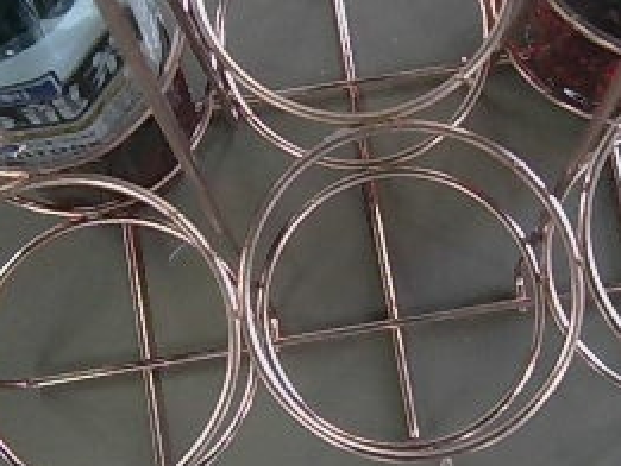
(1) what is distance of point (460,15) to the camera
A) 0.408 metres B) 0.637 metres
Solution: A
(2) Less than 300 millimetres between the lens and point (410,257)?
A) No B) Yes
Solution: A
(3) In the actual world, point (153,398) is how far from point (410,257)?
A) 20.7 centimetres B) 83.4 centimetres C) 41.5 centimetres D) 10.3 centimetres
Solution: D
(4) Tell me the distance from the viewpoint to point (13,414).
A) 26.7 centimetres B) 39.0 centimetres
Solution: B
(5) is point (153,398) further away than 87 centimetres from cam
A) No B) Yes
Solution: A
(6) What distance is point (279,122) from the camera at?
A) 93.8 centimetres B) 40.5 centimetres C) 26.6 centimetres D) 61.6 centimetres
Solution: B
